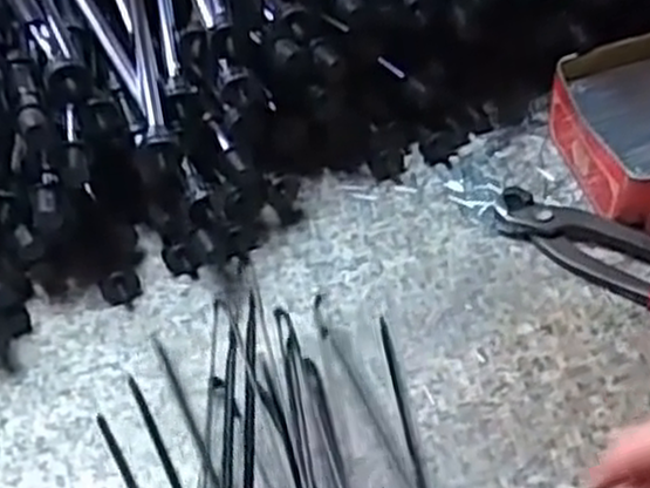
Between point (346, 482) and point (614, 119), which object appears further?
point (614, 119)

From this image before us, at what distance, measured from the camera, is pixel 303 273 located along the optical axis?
48.2 centimetres

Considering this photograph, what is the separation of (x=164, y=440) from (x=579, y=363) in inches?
8.03

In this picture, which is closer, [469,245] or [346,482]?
[346,482]

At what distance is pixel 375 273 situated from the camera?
47.8 cm

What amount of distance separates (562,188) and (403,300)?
0.380 feet

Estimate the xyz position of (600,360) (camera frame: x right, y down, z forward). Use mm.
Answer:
(136, 57, 432)

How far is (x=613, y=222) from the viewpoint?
46.3 centimetres

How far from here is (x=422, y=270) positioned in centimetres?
47.7

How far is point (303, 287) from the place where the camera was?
477 mm

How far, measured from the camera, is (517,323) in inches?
17.74

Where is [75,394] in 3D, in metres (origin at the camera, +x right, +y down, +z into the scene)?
(-0.122, 0.075, 0.451)

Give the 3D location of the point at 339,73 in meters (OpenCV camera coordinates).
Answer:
(0.008, -0.082, 0.455)

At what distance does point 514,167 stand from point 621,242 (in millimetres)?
83

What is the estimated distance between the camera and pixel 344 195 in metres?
0.515

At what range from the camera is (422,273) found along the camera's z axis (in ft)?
1.560

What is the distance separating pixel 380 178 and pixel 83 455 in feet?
0.712

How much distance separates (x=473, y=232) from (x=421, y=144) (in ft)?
0.210

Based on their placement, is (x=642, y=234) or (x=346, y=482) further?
(x=642, y=234)

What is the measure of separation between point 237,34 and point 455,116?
0.147 metres

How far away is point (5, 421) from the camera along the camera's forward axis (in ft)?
1.461
